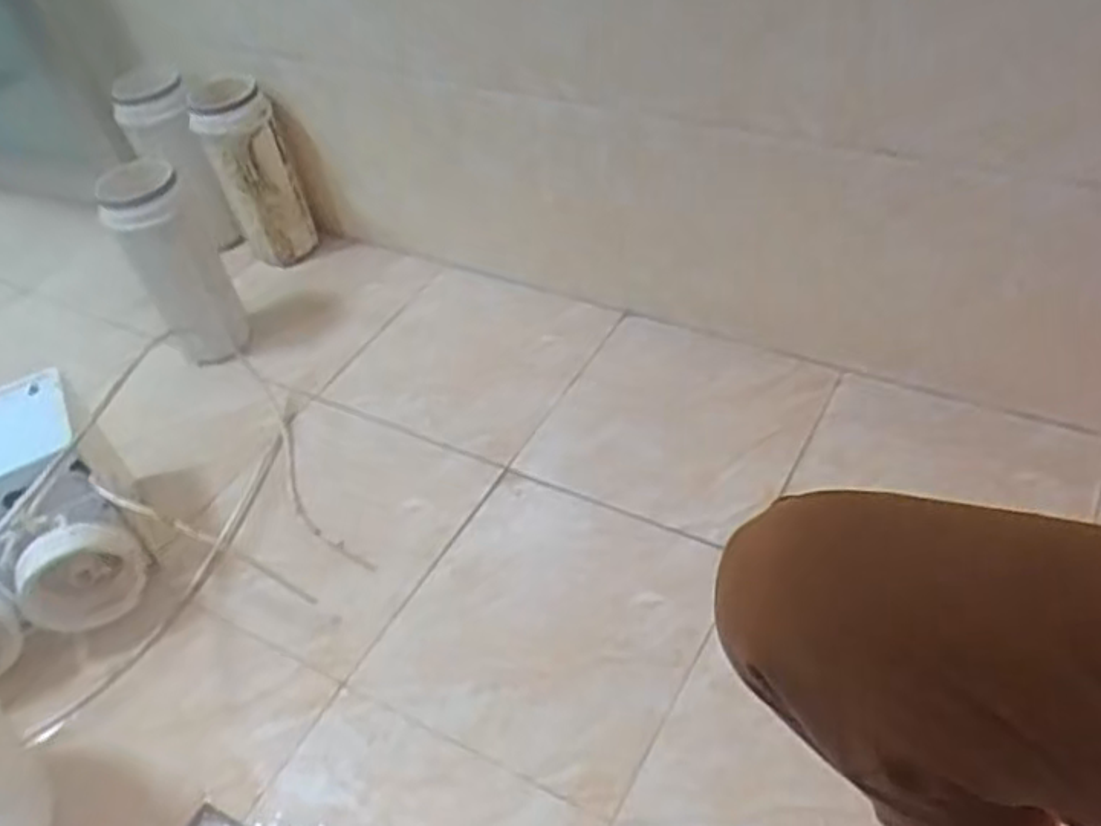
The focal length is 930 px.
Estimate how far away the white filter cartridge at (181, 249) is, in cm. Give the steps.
Opposite edges: (121, 164), (227, 360)
Physical size ≈ 27.6 cm
Size in pixels = √((227 - 121)² + (360 - 164)²) = 223 px
Depth = focal length × physical size / size in pixels = 930 × 27.6 / 223 = 115.1 cm
